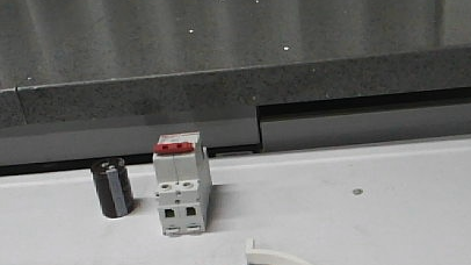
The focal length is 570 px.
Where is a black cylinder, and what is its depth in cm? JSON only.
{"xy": [110, 179], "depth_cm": 49.4}
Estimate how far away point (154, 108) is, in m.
0.561
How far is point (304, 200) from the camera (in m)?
0.498
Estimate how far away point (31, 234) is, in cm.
50.0
